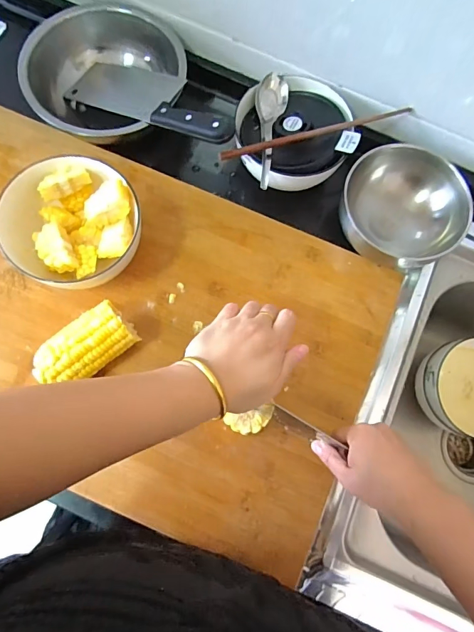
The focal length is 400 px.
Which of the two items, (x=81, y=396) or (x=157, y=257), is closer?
(x=81, y=396)

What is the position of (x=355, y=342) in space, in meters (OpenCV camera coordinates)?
(0.143, 0.032, 0.481)

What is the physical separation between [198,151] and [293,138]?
5.84 inches

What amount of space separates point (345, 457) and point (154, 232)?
343mm

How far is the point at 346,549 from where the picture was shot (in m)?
0.438

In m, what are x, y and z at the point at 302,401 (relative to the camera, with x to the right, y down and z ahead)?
(0.075, 0.099, 0.461)

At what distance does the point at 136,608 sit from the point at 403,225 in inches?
20.49

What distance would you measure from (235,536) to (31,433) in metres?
0.273

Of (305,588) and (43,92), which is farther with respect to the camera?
(43,92)

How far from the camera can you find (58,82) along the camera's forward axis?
1.791 feet

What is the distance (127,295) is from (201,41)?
353 mm

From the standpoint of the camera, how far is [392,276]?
503mm

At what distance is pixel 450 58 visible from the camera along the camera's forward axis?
0.551 meters

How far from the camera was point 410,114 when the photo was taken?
50.7 cm

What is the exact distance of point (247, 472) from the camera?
0.437 meters

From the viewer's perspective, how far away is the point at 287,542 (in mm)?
421

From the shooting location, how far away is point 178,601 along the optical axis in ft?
0.499

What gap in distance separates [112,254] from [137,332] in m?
0.095

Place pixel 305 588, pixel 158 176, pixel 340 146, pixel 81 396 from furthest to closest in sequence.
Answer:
pixel 158 176 → pixel 340 146 → pixel 305 588 → pixel 81 396

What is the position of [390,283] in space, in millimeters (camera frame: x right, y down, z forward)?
(192, -40, 499)

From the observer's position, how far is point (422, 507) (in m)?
0.310

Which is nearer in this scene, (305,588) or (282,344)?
(282,344)

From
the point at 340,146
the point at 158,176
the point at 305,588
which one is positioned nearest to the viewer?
the point at 305,588
